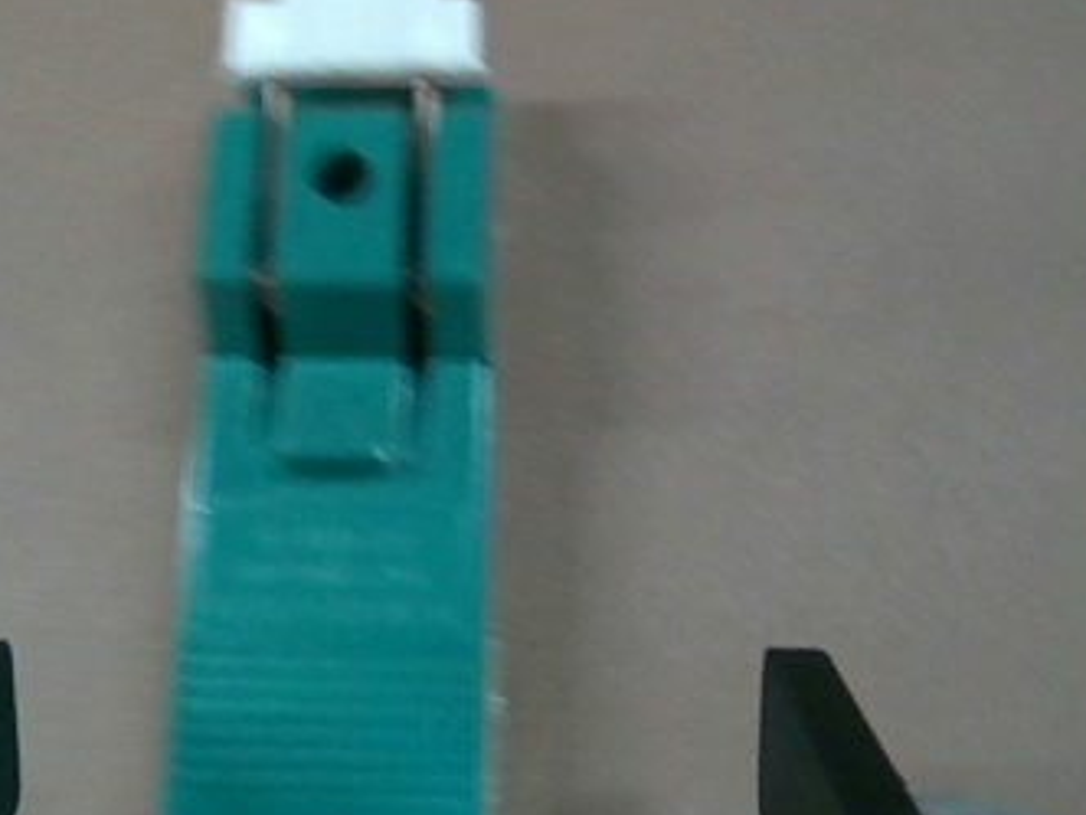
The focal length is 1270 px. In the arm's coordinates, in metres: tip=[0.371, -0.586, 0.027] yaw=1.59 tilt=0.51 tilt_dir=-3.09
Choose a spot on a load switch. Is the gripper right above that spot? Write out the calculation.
Load switch: at (345, 525)
Going straight down, the gripper lands at: (392, 721)
Offset right in the image: about -0.006 m
Offset up in the image: about 0.026 m
Image right, in the arm's axes = (cos(yaw), sin(yaw)) = (cos(1.59), sin(1.59)) = (-0.019, 1.000)
Image up, in the arm's axes = (-sin(yaw), cos(yaw)) = (-1.000, -0.019)
Move = offset right * image right + offset up * image up = -0.006 * (-0.019, 1.000) + 0.026 * (-1.000, -0.019) = (-0.026, -0.006) m
New position = tip + move = (0.371, -0.586) + (-0.026, -0.006) = (0.345, -0.592) m
Length of the move = sqrt((-0.026)^2 + (-0.006)^2) = 0.027 m
Lined up (within 0.02 m)? 0.027 >= 0.02, so no
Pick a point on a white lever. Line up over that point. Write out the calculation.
White lever: at (351, 11)
Going straight down, the gripper lands at: (392, 721)
Offset right in the image: about -0.005 m
Offset up in the image: about 0.099 m
Image right, in the arm's axes = (cos(yaw), sin(yaw)) = (cos(1.59), sin(1.59)) = (-0.019, 1.000)
Image up, in the arm's axes = (-sin(yaw), cos(yaw)) = (-1.000, -0.019)
Move = offset right * image right + offset up * image up = -0.005 * (-0.019, 1.000) + 0.099 * (-1.000, -0.019) = (-0.099, -0.007) m
New position = tip + move = (0.371, -0.586) + (-0.099, -0.007) = (0.272, -0.593) m
Length of the move = sqrt((-0.099)^2 + (-0.007)^2) = 0.099 m
Lined up already (within 0.02 m)? 0.099 >= 0.02, so no
